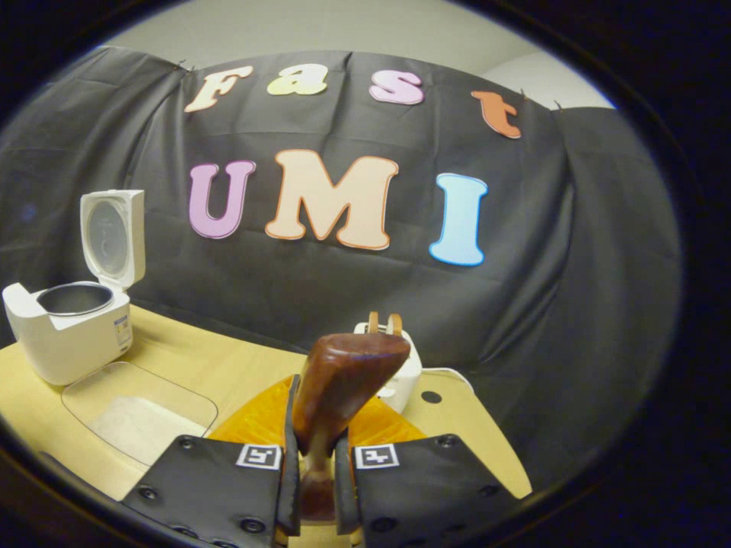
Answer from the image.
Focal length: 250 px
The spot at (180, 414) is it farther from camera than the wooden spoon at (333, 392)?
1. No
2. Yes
2
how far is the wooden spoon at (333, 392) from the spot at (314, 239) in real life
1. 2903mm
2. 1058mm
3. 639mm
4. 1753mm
3
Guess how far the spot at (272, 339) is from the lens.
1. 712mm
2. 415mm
1
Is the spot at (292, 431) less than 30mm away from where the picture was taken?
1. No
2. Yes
1
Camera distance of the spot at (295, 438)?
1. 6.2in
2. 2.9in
2
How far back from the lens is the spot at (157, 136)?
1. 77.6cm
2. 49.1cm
2
